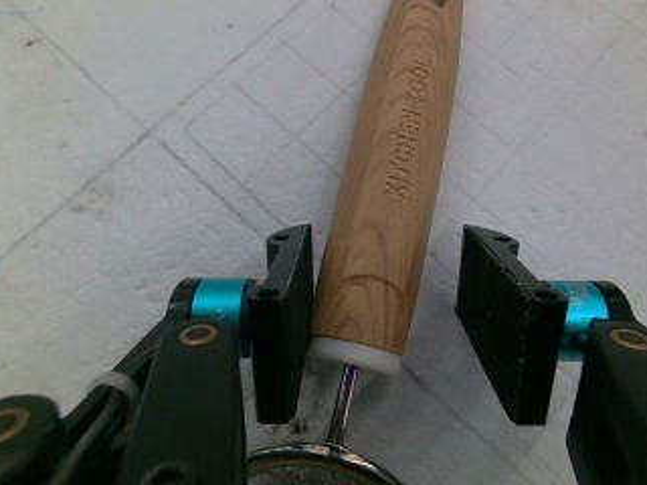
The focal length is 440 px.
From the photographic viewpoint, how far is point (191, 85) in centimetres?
12.8

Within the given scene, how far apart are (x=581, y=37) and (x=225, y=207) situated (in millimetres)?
118

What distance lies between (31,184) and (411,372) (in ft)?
0.36

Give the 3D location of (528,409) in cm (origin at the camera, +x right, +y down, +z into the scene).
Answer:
(3.5, 2.8, 7.2)

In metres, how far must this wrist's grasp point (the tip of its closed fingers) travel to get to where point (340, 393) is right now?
0.03

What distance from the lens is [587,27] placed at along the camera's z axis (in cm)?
13.1

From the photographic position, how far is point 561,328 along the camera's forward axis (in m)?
0.07

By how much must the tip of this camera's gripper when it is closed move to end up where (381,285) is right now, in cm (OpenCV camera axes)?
(-0.5, 0.0, -3.3)

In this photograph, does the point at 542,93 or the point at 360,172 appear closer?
the point at 360,172

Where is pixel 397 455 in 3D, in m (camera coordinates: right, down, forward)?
(0.017, 0.049, 0.100)

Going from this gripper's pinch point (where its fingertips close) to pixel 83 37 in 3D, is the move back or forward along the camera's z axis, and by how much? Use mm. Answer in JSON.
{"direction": "forward", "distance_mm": 20}

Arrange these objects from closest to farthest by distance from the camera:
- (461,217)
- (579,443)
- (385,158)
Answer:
1. (579,443)
2. (385,158)
3. (461,217)

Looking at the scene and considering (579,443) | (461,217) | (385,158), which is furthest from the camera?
(461,217)

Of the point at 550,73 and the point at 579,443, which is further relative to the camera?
the point at 550,73

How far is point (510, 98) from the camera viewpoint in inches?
4.91

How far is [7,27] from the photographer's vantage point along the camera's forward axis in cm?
13.4

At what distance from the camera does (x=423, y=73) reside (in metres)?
0.10

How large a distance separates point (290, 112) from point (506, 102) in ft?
0.20

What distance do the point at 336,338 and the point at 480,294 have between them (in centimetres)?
3.0

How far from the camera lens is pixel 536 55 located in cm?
12.8

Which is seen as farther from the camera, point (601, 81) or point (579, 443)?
point (601, 81)

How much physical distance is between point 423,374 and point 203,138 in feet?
0.28

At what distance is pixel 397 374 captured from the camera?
0.10m

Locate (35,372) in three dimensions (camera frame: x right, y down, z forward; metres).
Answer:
(-0.069, 0.031, 0.107)

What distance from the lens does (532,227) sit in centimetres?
11.4

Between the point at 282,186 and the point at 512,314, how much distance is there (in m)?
0.07

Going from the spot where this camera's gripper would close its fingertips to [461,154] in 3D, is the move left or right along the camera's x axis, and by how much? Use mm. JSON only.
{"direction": "right", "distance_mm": 23}
